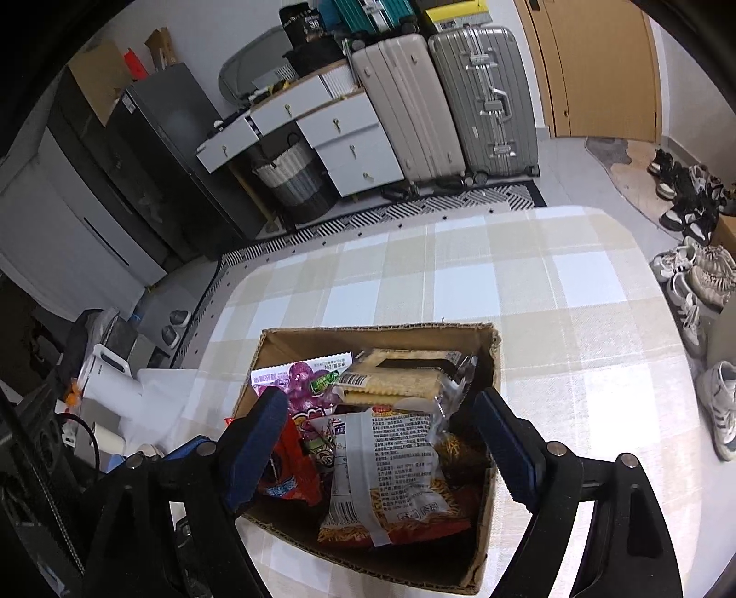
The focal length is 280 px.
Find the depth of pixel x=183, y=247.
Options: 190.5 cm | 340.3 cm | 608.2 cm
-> 190.5 cm
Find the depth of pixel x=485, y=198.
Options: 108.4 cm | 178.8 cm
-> 108.4 cm
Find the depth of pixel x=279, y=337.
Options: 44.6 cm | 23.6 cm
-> 23.6 cm
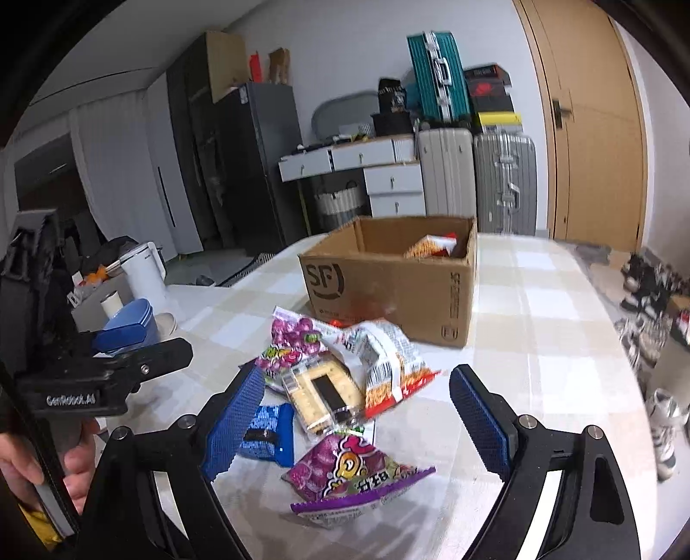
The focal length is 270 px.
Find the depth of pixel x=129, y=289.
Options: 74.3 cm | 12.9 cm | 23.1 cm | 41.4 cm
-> 74.3 cm
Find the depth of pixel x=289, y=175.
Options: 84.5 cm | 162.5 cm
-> 162.5 cm
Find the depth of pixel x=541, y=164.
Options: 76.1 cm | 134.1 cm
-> 134.1 cm
